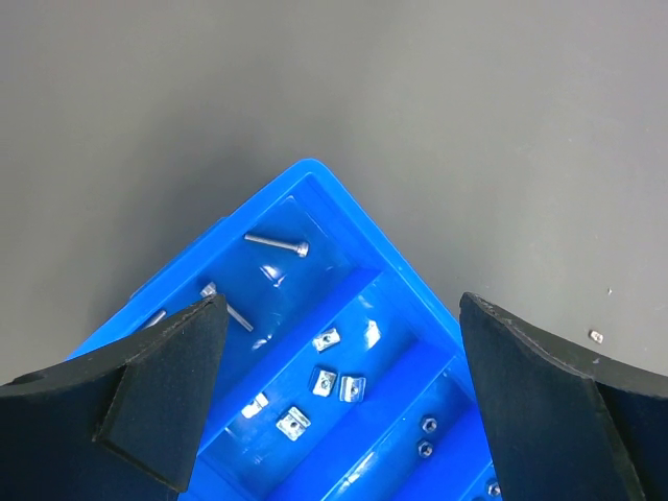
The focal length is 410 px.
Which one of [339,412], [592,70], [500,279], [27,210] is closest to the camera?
[27,210]

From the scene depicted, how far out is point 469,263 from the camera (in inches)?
14.38

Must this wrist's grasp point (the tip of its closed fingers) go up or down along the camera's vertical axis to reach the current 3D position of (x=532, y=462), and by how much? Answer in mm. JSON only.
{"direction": "down", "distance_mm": 29}

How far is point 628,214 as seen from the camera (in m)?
0.42

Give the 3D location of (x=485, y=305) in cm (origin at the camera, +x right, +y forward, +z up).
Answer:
(4.6, 12.7, -1.7)

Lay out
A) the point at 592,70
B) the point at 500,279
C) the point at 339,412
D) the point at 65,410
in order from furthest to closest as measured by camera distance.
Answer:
1. the point at 592,70
2. the point at 500,279
3. the point at 339,412
4. the point at 65,410

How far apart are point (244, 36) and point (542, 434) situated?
328 mm

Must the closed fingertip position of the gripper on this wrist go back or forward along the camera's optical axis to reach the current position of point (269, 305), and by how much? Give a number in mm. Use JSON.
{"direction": "forward", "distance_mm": 163}

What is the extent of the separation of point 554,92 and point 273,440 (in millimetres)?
405

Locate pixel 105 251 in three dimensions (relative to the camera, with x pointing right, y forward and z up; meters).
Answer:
(-0.165, 0.286, 0.000)

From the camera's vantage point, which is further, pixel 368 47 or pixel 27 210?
pixel 368 47

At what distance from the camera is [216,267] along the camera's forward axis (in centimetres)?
30.2

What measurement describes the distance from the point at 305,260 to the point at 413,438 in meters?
0.18

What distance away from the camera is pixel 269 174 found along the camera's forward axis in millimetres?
318

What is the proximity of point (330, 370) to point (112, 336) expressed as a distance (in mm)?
166

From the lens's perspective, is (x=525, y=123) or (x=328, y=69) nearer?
(x=328, y=69)

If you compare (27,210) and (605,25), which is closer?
(27,210)

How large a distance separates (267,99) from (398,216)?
0.14 meters

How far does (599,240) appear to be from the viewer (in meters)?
0.41

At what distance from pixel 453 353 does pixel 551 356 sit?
0.21 metres

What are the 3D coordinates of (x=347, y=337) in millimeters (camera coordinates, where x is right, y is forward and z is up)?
(6, 328, -70)

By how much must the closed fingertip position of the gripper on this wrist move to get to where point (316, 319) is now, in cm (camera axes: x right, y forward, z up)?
(-1.7, 14.4, -3.0)

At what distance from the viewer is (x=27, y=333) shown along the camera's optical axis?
273 millimetres

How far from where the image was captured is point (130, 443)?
84 millimetres

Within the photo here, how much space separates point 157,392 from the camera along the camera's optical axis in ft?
0.31

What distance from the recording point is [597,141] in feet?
1.33

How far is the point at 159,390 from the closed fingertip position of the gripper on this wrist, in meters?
0.07
